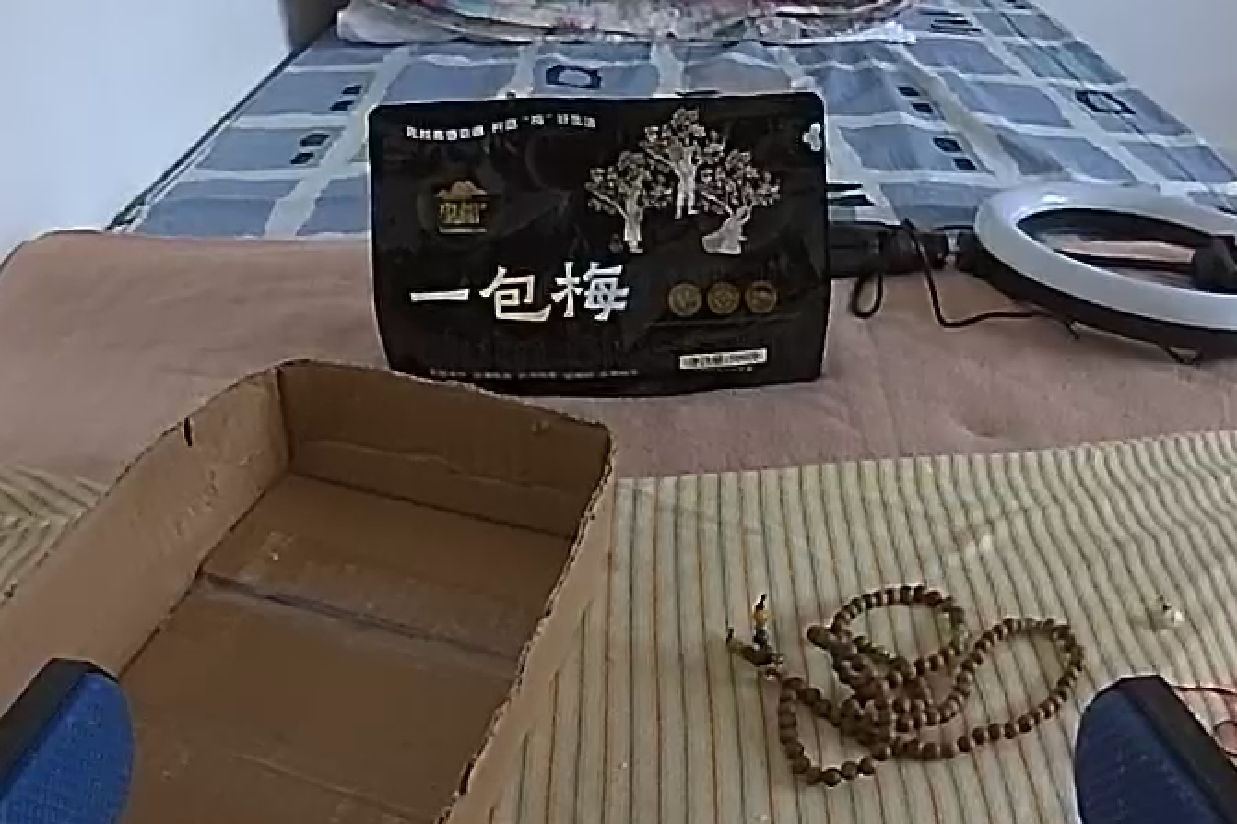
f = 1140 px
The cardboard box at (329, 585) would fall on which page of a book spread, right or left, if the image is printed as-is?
left
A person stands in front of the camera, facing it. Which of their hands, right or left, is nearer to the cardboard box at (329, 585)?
right
